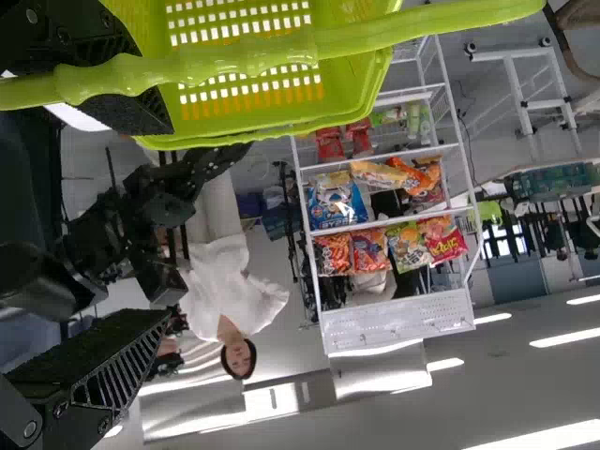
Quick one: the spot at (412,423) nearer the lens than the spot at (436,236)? nope
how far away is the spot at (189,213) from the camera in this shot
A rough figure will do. 0.5 m
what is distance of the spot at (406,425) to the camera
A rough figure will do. 3.6 m
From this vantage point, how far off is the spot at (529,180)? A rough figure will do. 1.9 m
